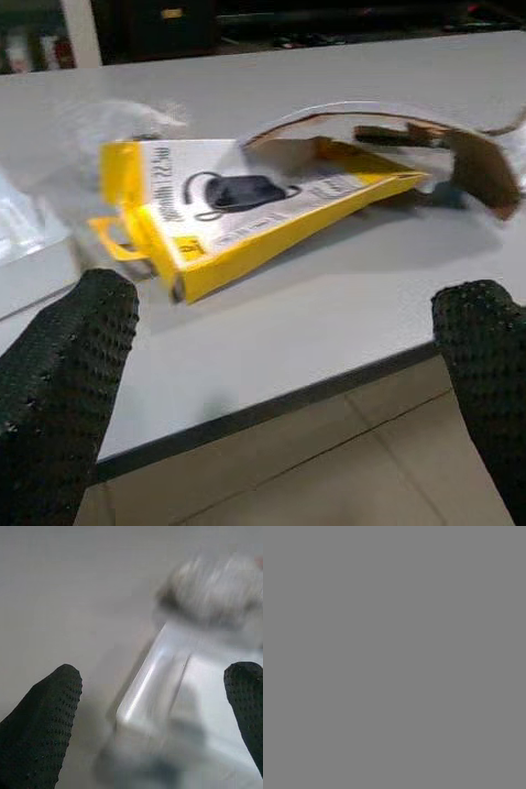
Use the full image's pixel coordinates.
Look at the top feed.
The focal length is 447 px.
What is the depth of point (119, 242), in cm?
26.8
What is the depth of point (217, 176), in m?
0.29
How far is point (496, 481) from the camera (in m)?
0.08
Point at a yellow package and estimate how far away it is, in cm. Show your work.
Position in the image: (234, 207)
Edges: (93, 226), (365, 206)
Size in pixels = √((365 − 93)² + (226 − 206)²) = 273 px
Actual size ≈ 17.0 cm
Depth = focal length × actual size ÷ size in pixels = 447 × 17.0 ÷ 273 = 27.8 cm
